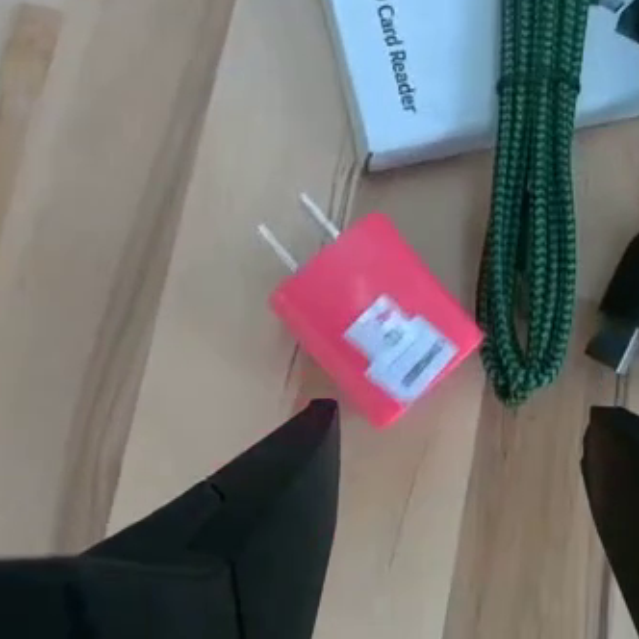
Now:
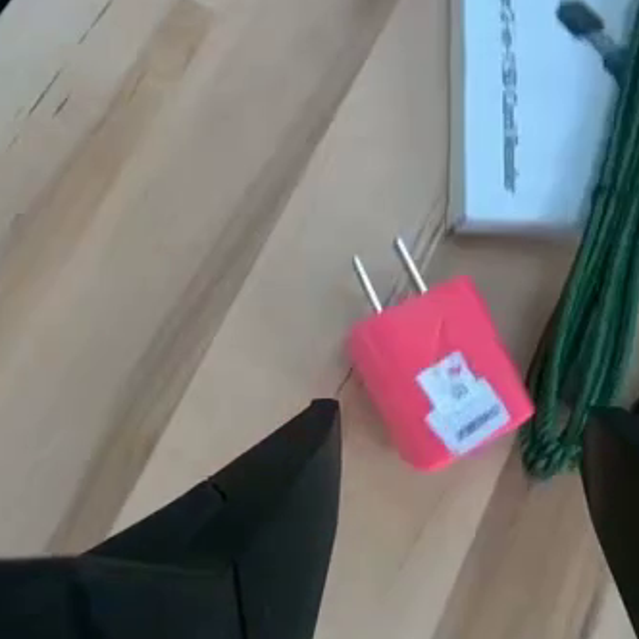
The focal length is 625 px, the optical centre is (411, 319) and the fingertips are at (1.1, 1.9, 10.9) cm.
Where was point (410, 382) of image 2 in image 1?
[340, 339]
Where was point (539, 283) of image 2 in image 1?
[472, 197]
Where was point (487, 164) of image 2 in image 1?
[380, 90]
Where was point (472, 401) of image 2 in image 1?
[410, 344]
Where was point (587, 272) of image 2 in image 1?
[512, 175]
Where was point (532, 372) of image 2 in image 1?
[479, 294]
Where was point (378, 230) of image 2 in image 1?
[287, 189]
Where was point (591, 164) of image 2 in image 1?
[491, 56]
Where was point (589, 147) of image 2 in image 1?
[485, 37]
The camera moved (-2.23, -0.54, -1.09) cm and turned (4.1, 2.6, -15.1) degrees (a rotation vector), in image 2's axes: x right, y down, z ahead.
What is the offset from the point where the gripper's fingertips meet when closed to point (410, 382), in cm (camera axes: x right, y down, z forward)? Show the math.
Match in image 1: (340, 339)
Lens distortion: small
Corrected for the turn = (340, 339) rotated by (-4.1, -2.6, 15.1) degrees = (302, 361)
Shift in x = 302 − 410 = -108 px
Pixels from centre = 302 − 411 = -109 px
Depth = (focal length × move right − pixels from centre × move ahead) / shift = (625 × (-2.23) − (-109) × (-1.09)) / (-108) = (-1393.75 − 118.81) / (-108) = -1512.56 / (-108) = 14.0 cm
Right of the camera = (x − centre x) × depth / focal length = (410 − 411) × 14.0 / 625 = 0.0 cm
Down from the camera = (y − centre y) × depth / focal length = (382 − 319) × 14.0 / 625 = 1.4 cm
From the fingertips = (right, down, depth) − fingertips = (0.0, 1.4, 14.0) − (1.1, 1.9, 10.9) = (-1.1, -0.5, 3.1) cm
If I closed now, would that point be between the fingertips? no
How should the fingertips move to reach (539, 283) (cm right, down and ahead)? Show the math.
Match in image 1: (472, 197)
Lens distortion: small
Corrected for the turn = (472, 197) rotated by (-4.1, -2.6, 15.1) degrees = (467, 259)
Shift in x = 467 − 539 = -72 px
Pixels from centre = 467 − 411 = 56 px
Depth = (focal length × move right − pixels from centre × move ahead) / shift = (625 × (-2.23) − 56 × (-1.09)) / (-72) = (-1393.75 − (-61.04)) / (-72) = -1332.71 / (-72) = 18.5 cm
Right of the camera = (x − centre x) × depth / focal length = (539 − 411) × 18.5 / 625 = 3.8 cm
Down from the camera = (y − centre y) × depth / focal length = (283 − 319) × 18.5 / 625 = -1.1 cm
From the fingertips = (right, down, depth) − fingertips = (3.8, -1.1, 18.5) − (1.1, 1.9, 10.9) = (2.7, -3.0, 7.6) cm
If I closed now, would that point be between the fingertips? no
